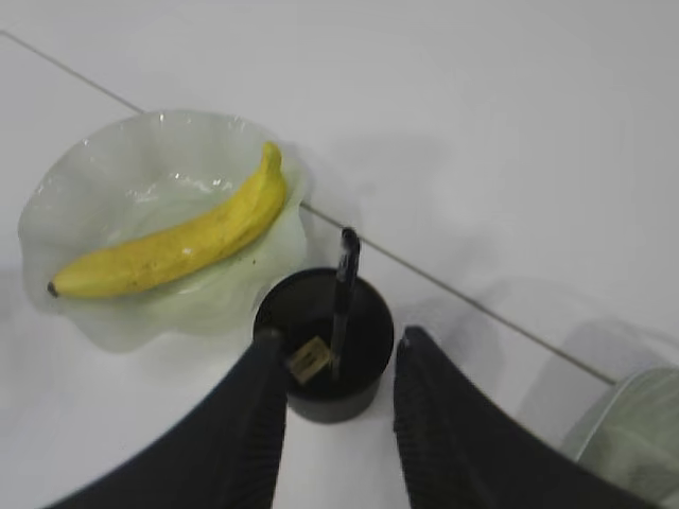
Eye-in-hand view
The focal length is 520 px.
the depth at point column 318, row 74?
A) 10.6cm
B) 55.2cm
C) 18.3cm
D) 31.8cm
B
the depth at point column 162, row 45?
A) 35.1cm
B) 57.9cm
B
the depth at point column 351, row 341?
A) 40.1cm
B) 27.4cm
A
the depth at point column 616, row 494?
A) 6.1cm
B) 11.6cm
A
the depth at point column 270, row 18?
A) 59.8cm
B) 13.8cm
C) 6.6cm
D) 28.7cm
A
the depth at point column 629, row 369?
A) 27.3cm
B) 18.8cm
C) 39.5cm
C
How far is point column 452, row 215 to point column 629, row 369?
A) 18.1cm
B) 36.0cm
A
